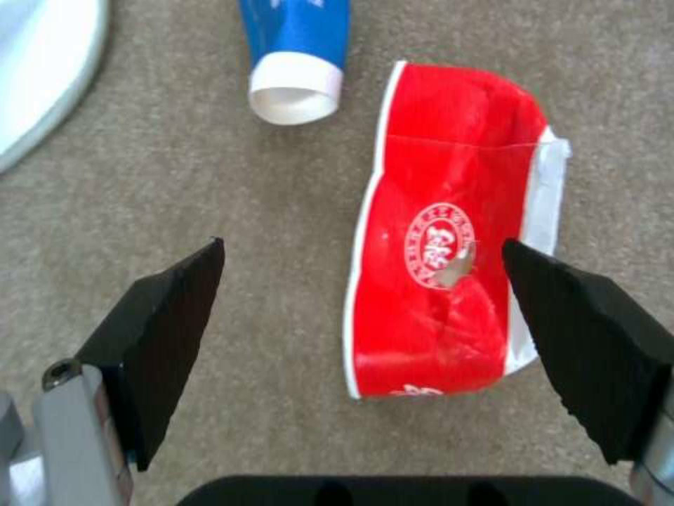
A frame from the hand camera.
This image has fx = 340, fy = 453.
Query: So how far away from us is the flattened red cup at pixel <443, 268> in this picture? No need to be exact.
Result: 7 inches.
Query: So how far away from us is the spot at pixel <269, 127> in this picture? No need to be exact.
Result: 10 inches.
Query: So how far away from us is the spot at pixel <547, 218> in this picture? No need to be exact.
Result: 6 inches.
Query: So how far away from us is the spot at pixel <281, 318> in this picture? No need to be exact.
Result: 9 inches.
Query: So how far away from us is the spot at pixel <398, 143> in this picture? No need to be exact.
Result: 8 inches.
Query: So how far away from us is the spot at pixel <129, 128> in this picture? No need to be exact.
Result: 11 inches.
